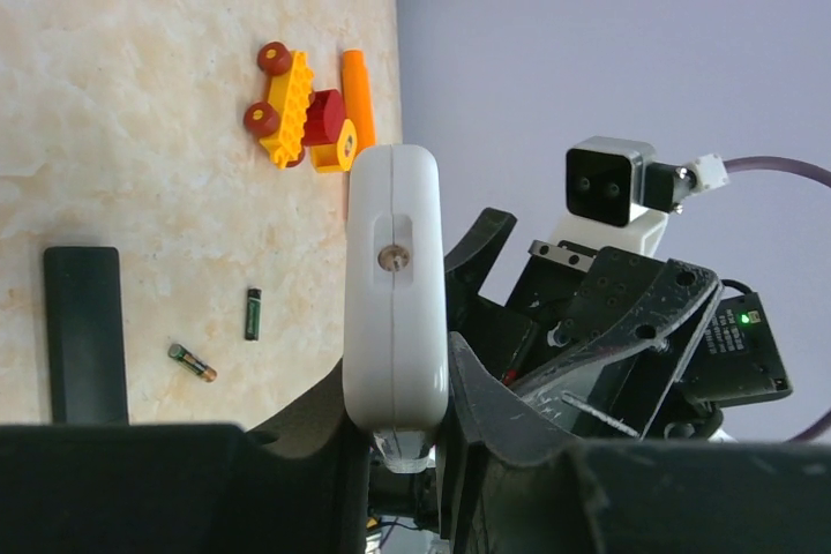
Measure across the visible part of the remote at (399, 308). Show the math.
Real size ≈ 1.8 cm
Edges: (345, 308), (446, 308)
Size in the image = 446 - 345 = 101 px
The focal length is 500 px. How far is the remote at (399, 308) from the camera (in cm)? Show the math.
Distance = focal length · real size / size in the image = 500 · 1.8 / 101 = 8.9 cm
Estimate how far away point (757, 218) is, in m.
0.757
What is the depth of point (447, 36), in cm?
86.2
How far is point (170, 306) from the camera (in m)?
0.330
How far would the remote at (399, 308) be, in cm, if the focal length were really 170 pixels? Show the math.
Distance = focal length · real size / size in the image = 170 · 1.8 / 101 = 3.0 cm
